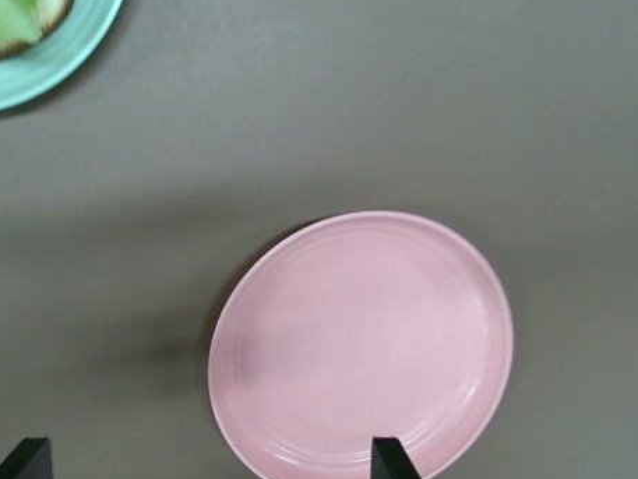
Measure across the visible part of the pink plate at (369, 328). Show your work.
Actual size ≈ 19.7 cm
Opposite edges: (212, 407), (507, 302)
Size in the image = sqrt((507 - 212)^2 + (407 - 302)^2) = 313 px
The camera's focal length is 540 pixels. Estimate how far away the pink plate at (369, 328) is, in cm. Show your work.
Depth = focal length * actual size / size in the image = 540 * 19.7 / 313 = 34.0 cm
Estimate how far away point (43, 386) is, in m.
0.341
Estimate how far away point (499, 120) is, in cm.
34.1
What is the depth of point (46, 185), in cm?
31.4
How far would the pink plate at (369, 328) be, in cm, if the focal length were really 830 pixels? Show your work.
Depth = focal length * actual size / size in the image = 830 * 19.7 / 313 = 52.2 cm
